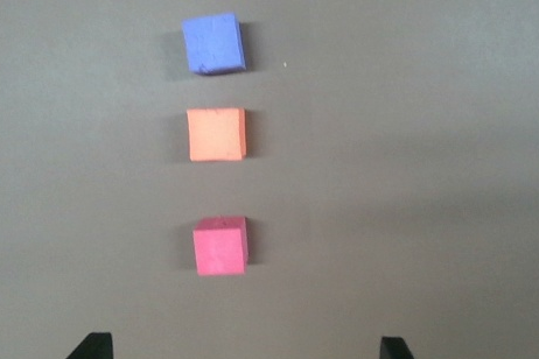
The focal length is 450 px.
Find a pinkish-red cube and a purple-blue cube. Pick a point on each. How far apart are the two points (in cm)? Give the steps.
Pinkish-red cube: pixel (221, 247), depth ≈ 56.4 cm
Purple-blue cube: pixel (210, 35), depth ≈ 51.4 cm
Difference across the image ≈ 24.8 cm
Depth difference = 56.4 - 51.4 = 5.0 cm
Straight-line distance = √(difference across the image² + depth difference²) = √(24.8² + 5.0²) = 25.3 cm
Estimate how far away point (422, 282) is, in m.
0.627
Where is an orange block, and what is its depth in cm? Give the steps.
Location: (216, 128)
Edges: (189, 134), (244, 134)
Size in pixels = 244 - 189 = 55 px
Actual size ≈ 6.5 cm
Distance from the camera = focal length × actual size / size in pixels = 450 × 6.5 / 55 = 53.2 cm
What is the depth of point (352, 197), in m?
0.606
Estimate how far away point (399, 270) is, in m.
0.624
